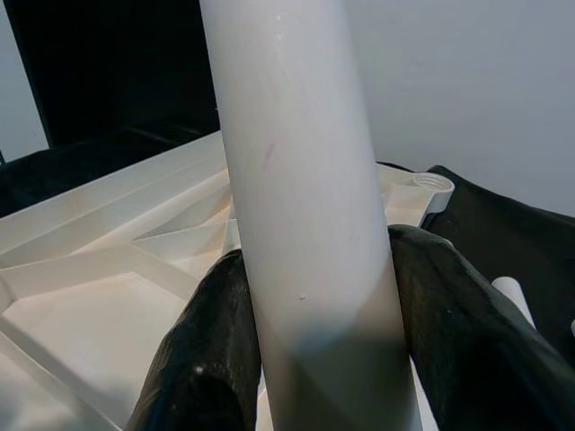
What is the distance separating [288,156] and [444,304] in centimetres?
3.9

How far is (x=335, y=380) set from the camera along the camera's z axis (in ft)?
0.237

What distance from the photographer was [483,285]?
0.208ft

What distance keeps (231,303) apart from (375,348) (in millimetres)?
31

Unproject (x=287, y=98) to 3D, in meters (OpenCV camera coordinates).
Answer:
(0.000, -0.022, 0.072)

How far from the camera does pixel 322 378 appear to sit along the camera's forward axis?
2.85 inches

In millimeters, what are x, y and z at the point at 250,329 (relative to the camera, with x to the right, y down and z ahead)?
(-8, 24, 75)

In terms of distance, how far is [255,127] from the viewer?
0.074 m

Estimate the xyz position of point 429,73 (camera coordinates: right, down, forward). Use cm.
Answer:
(21.5, -20.9, 54.9)

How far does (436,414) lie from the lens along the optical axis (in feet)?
0.218

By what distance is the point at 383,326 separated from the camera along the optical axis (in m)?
0.075

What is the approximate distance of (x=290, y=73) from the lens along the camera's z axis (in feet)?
0.237

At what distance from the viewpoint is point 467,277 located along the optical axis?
65 mm

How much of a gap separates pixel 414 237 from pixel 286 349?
0.120 feet

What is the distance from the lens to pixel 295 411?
76 mm

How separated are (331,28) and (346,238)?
0.044m
